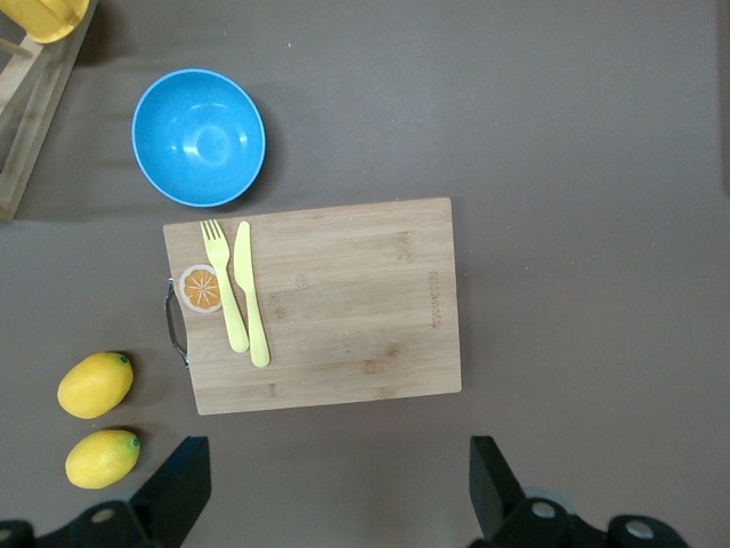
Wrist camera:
Input: How far away from the fingertips is the wooden cutting board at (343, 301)?
Output: 35.9 cm
